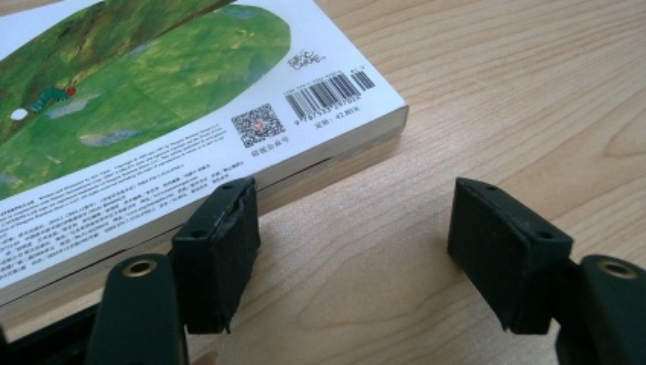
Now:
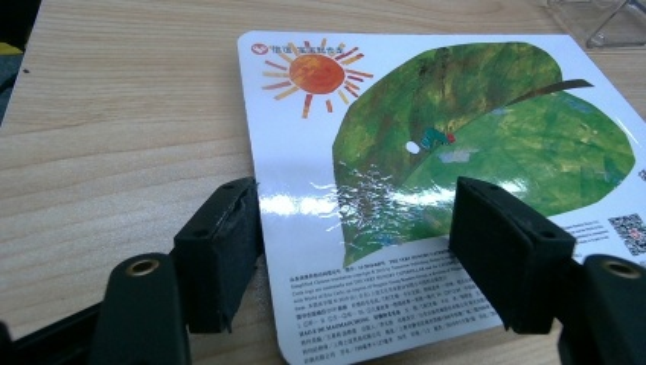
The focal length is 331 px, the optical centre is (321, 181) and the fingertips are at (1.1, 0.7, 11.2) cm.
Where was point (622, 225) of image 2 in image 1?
[245, 120]
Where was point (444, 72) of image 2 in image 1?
[89, 27]
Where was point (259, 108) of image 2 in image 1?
out of view
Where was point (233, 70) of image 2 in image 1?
out of view
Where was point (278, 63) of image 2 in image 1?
out of view
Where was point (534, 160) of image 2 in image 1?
[164, 84]
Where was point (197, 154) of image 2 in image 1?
out of view
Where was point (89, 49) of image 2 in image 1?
out of view
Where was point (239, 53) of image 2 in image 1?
out of view
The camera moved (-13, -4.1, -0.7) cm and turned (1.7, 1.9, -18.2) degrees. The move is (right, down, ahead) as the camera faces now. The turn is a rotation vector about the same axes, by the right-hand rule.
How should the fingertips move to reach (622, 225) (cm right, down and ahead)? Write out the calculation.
Match in image 1: (245, 120)
Lens distortion: small
Corrected for the turn = (245, 120) rotated by (-1.7, -1.9, 18.2) degrees = (255, 107)
Disparity in x = 255 - 622 = -367 px
Pixels from centre = 255 - 321 = -66 px
Depth = (focal length * move right - pixels from centre * move ahead) / disparity = (331 * (-13) - (-66) * (-0.7)) / (-367) = (-4303 - 46.2) / (-367) = -4349.2 / (-367) = 11.9 cm
Right of the camera = (x - centre x) * depth / focal length = (622 - 321) * 11.9 / 331 = 10.8 cm
Down from the camera = (y - centre y) * depth / focal length = (225 - 181) * 11.9 / 331 = 1.6 cm
From the fingertips = (right, down, depth) - fingertips = (10.8, 1.6, 11.9) - (1.1, 0.7, 11.2) = (9.7, 0.9, 0.7) cm
Is that point where the fingertips would close? no
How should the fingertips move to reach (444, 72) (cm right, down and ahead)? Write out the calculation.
Match in image 1: (89, 27)
Lens distortion: small
Corrected for the turn = (89, 27) rotated by (-1.7, -1.9, 18.2) degrees = (136, -31)
Disparity in x = 136 - 444 = -308 px
Pixels from centre = 136 - 321 = -185 px
Depth = (focal length * move right - pixels from centre * move ahead) / disparity = (331 * (-13) - (-185) * (-0.7)) / (-308) = (-4303 - 129.5) / (-308) = -4432.5 / (-308) = 14.4 cm
Right of the camera = (x - centre x) * depth / focal length = (444 - 321) * 14.4 / 331 = 5.4 cm
Down from the camera = (y - centre y) * depth / focal length = (72 - 181) * 14.4 / 331 = -4.7 cm
From the fingertips = (right, down, depth) - fingertips = (5.4, -4.7, 14.4) - (1.1, 0.7, 11.2) = (4.3, -5.4, 3.2) cm
Is that point where the fingertips would close? no
